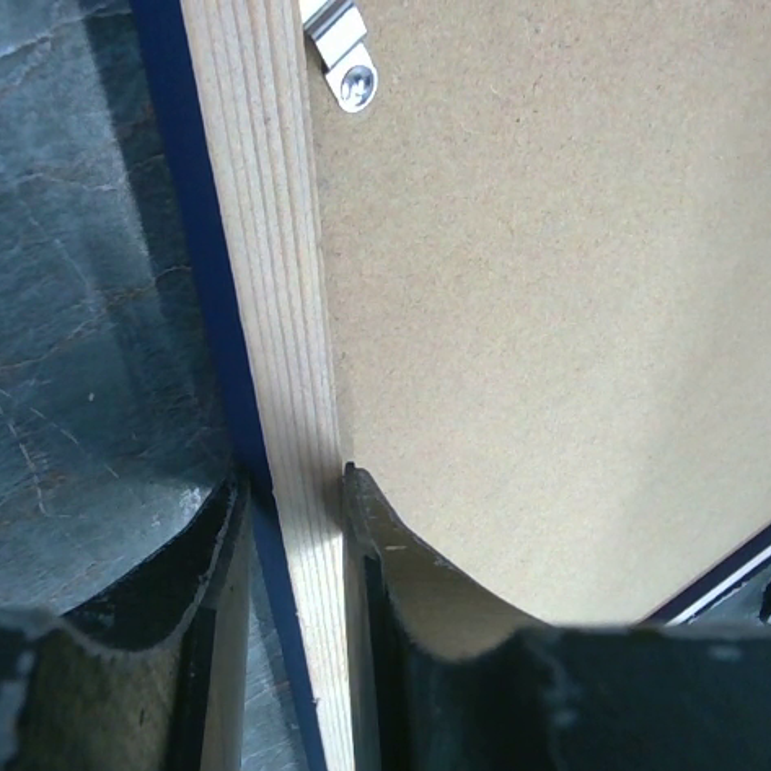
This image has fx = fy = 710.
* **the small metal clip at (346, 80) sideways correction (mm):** right 8
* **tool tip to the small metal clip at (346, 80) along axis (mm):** 23
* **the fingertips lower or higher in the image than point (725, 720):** higher
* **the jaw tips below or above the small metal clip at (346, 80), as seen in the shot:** below
